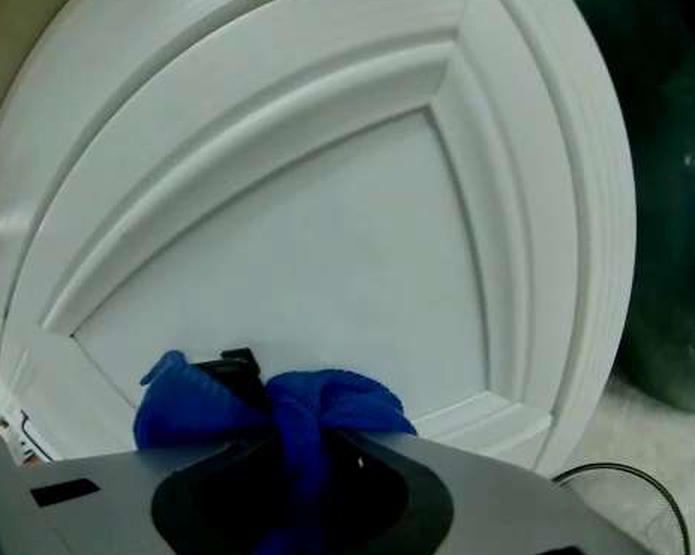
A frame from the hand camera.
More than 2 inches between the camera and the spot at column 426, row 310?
yes
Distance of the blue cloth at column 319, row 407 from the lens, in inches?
Close to 3.4 inches.
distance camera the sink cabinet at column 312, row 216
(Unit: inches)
I'd estimate 2.7 inches.
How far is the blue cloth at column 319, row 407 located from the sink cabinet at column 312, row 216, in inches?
Best guess: 3.1 inches.
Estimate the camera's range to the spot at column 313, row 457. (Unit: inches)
The spot at column 313, row 457 sits about 3.2 inches away.
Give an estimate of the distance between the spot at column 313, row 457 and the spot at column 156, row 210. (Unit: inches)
Around 4.6 inches.
